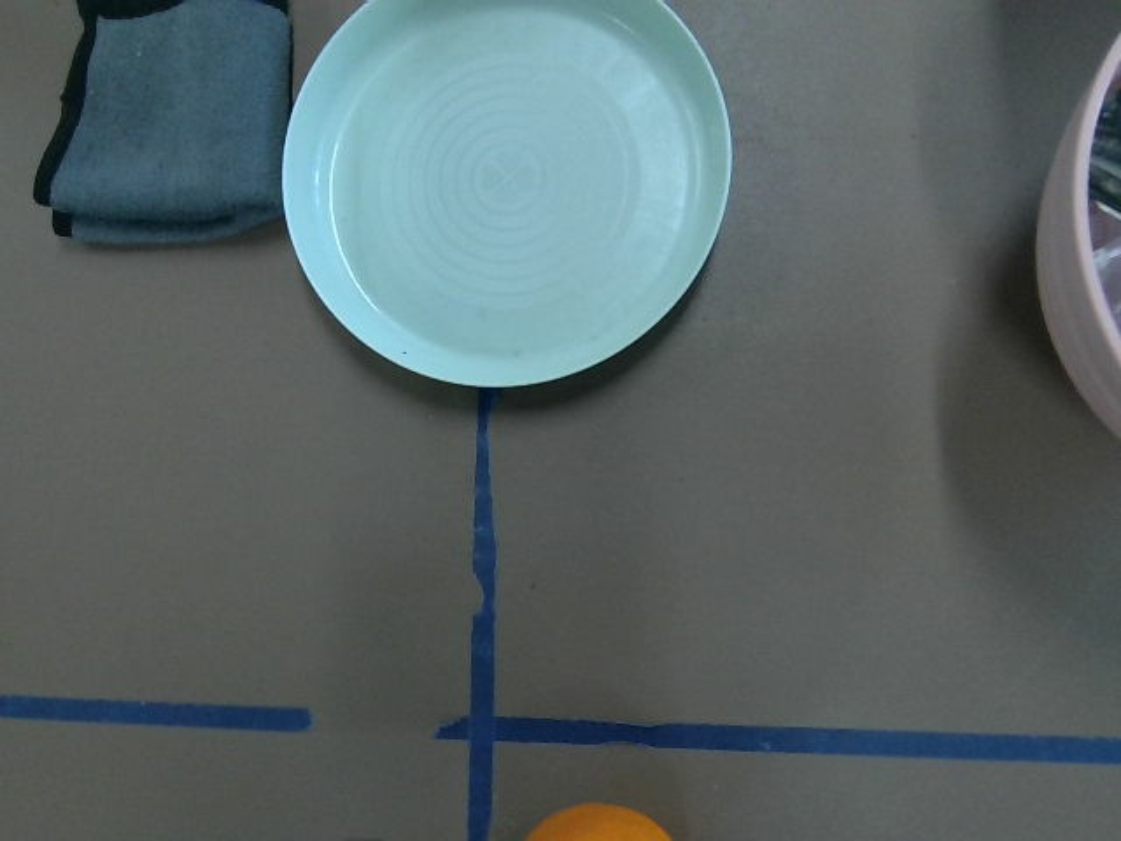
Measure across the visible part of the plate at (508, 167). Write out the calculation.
Physical span ~ 18.6 cm
Edges: (284, 193), (727, 193)
Span in pixels = 727 - 284 = 443 px
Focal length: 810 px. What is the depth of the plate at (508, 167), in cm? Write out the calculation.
Distance = focal length * physical span / span in pixels = 810 * 18.6 / 443 = 34.0 cm
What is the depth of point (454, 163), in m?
0.353
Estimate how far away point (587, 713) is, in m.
0.327
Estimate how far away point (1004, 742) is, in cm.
31.1
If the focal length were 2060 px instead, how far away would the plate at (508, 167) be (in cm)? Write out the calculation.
Distance = focal length * physical span / span in pixels = 2060 * 18.6 / 443 = 86.5 cm
